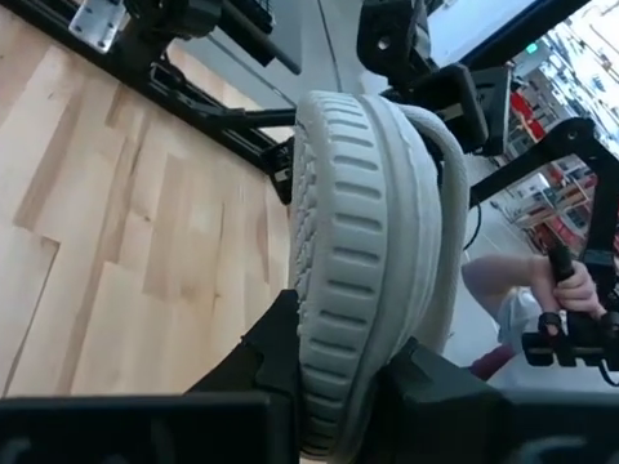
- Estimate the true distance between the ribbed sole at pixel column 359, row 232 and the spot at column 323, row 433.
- From the ribbed sole at pixel column 359, row 232 to the spot at column 323, row 433 it is 3.7 centimetres.
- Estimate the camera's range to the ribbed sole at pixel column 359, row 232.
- Seen from the camera, the ribbed sole at pixel column 359, row 232 lies at a depth of 6.8 centimetres.
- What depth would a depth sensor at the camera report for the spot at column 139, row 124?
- The camera is separated from the spot at column 139, row 124 by 54.0 centimetres.
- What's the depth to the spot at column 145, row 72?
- From the look of it, the spot at column 145, row 72 is 55.9 centimetres from the camera.
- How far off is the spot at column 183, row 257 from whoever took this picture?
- The estimated depth of the spot at column 183, row 257 from the camera is 48.4 centimetres.
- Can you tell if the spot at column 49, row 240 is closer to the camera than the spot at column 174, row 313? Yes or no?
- Yes.
